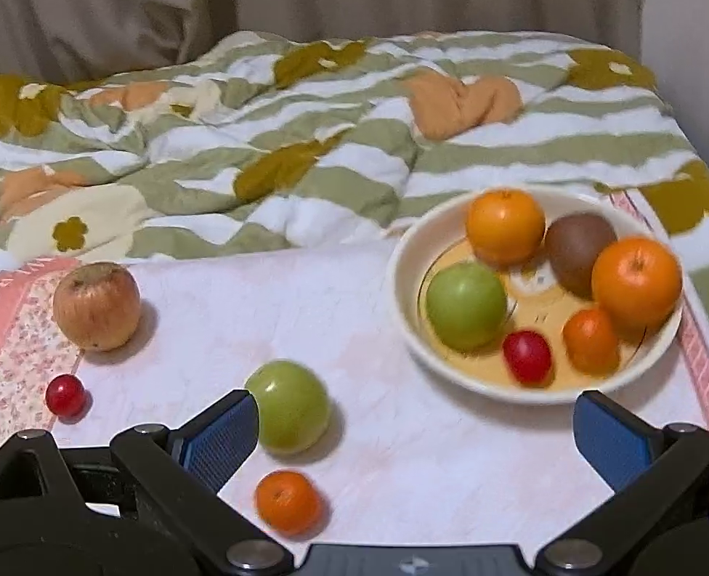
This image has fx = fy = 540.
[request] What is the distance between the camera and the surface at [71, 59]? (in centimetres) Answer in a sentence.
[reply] The surface at [71, 59] sits 131.0 cm from the camera.
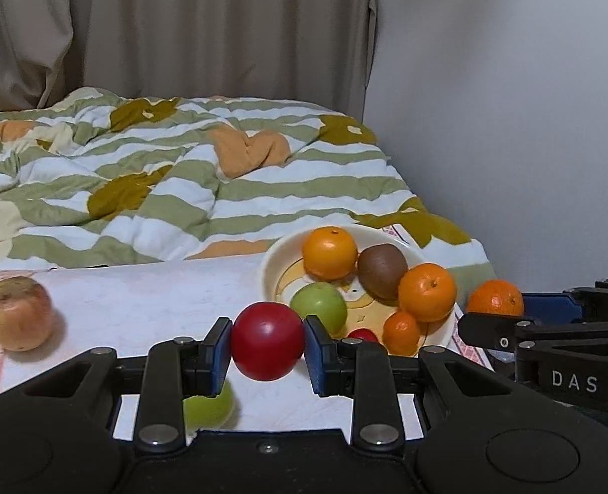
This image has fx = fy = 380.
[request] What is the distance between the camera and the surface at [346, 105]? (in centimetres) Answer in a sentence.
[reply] The surface at [346, 105] sits 142.1 cm from the camera.
